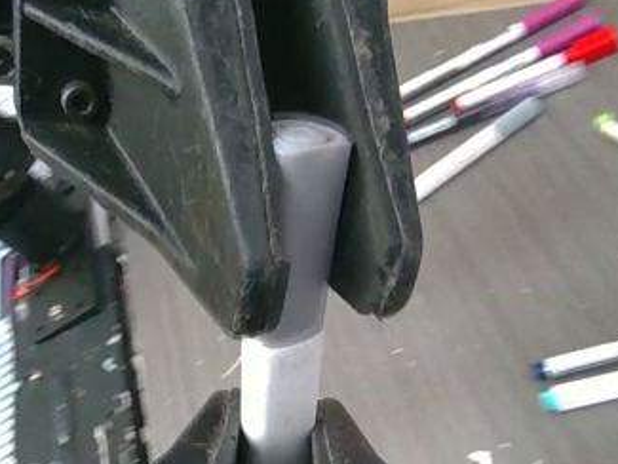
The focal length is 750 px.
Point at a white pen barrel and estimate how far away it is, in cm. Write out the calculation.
Position in the image: (282, 362)
Opposite edges: (241, 398), (317, 407)
Size in pixels = √((317 - 241)² + (407 - 398)²) = 77 px
Physical size ≈ 1.2 cm
Depth = focal length · physical size / size in pixels = 750 · 1.2 / 77 = 11.7 cm
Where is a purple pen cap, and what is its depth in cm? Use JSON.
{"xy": [560, 8], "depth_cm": 48.7}
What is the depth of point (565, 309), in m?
0.39
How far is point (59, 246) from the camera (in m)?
0.62
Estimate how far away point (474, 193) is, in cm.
45.8
